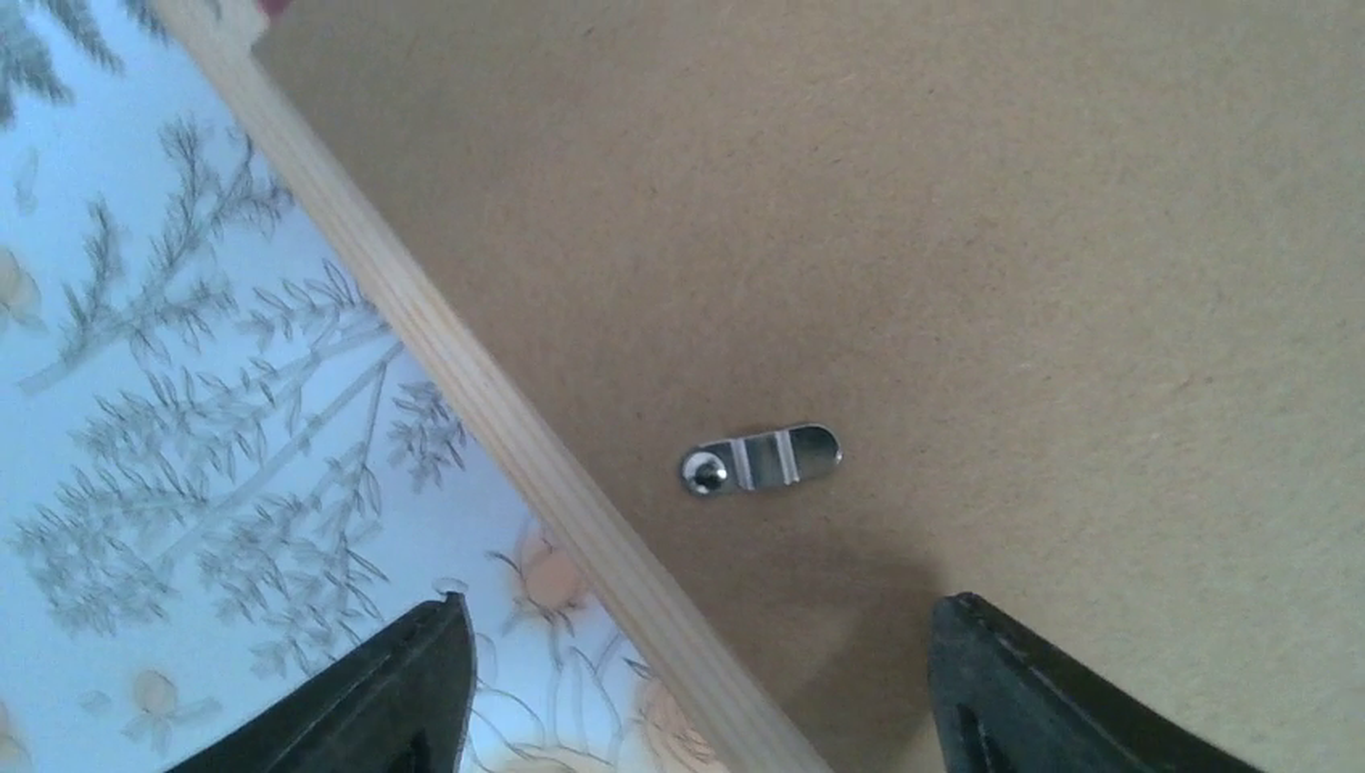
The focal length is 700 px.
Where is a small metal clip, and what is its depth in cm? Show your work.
Location: (770, 459)
Endpoints: (681, 477), (839, 446)
Size in the image = sqrt((839 - 681)^2 + (477 - 446)^2) = 161 px
True size: about 2.4 cm
Depth = focal length * true size / size in the image = 700 * 2.4 / 161 = 10.4 cm
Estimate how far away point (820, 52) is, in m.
0.11
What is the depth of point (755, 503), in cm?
10.6
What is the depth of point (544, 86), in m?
0.12
